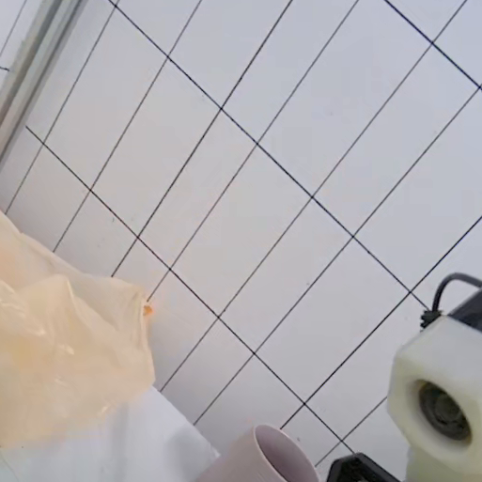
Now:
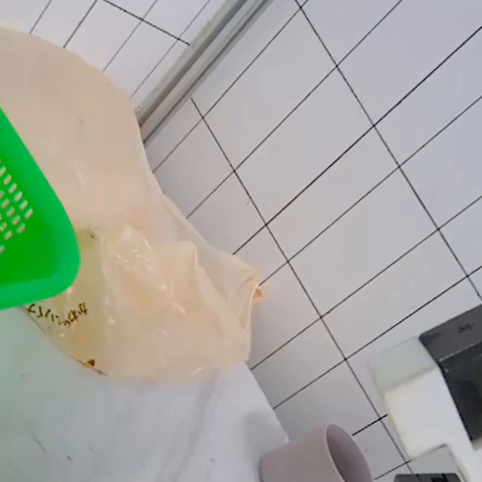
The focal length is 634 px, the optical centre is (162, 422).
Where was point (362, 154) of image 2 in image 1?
[216, 141]
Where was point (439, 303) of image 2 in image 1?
[335, 272]
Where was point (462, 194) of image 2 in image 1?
[327, 157]
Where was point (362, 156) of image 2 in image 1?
[217, 143]
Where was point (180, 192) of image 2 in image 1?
[39, 226]
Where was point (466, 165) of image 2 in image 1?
[322, 126]
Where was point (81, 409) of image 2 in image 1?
out of view
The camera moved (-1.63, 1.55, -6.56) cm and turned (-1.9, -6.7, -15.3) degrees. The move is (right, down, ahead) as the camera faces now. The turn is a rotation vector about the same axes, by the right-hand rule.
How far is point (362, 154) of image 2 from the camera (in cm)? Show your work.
Same point in image 1: (216, 141)
Lens distortion: small, but non-square pixels can throw off triangulation
Estimated depth ≈ 74.5 cm
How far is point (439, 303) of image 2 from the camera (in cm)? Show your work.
Same point in image 1: (335, 272)
Lens distortion: small, but non-square pixels can throw off triangulation
Estimated depth ≈ 72.7 cm
